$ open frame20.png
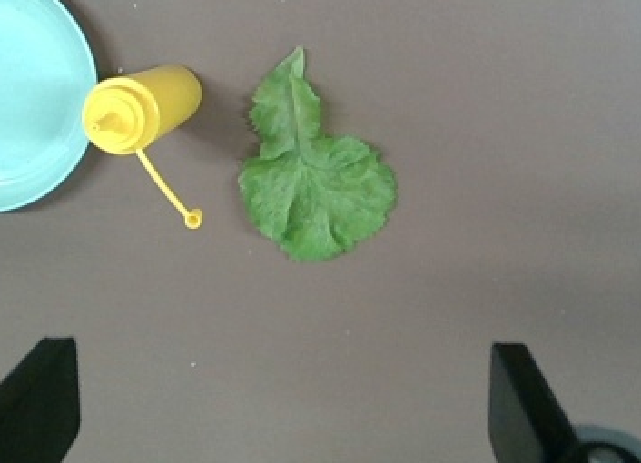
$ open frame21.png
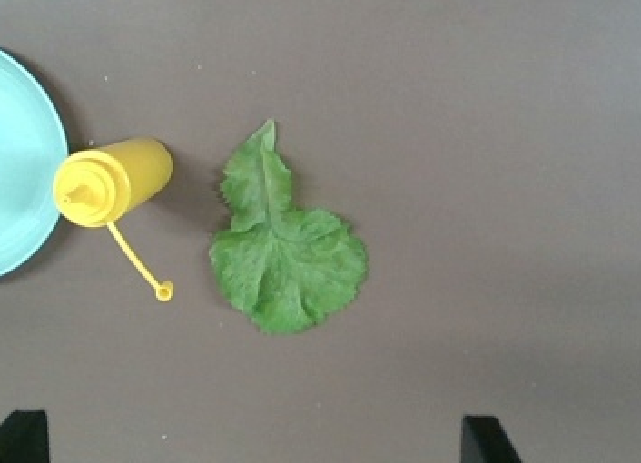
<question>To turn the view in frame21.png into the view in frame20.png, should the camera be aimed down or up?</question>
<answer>down</answer>
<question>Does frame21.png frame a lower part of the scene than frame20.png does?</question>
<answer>no</answer>
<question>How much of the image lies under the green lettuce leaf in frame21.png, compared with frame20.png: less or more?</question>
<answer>less</answer>
